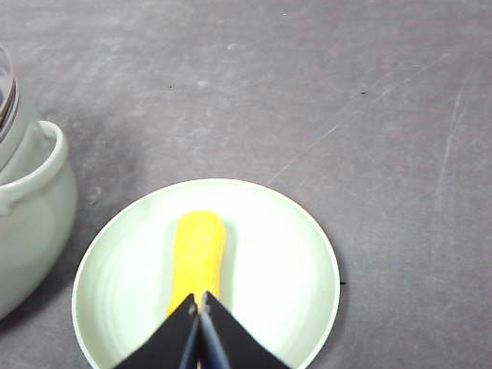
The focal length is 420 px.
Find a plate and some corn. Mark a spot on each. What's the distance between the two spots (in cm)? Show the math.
Plate: pixel (286, 270), depth ≈ 33.4 cm
Corn: pixel (197, 256), depth ≈ 31.5 cm
Gap across the image ≈ 7.1 cm
Depth gap = 33.4 - 31.5 = 1.9 cm
Distance = sqrt(gap across the image^2 + depth gap^2) = sqrt(7.1^2 + 1.9^2) = 7.3 cm
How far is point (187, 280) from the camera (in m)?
0.30
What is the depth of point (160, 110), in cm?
50.0
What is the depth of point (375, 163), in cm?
39.9
